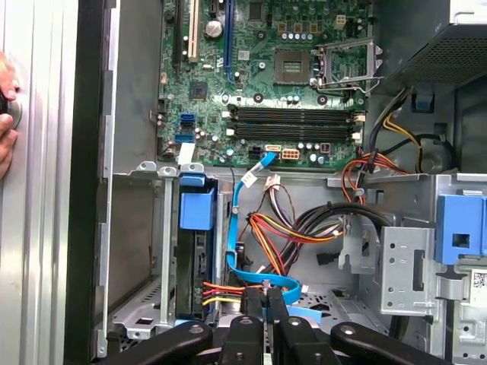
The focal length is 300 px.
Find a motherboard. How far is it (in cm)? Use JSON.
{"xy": [262, 76], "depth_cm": 35.3}
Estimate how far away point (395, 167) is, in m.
0.302
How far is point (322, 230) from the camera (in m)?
0.342
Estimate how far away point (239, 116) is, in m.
0.347
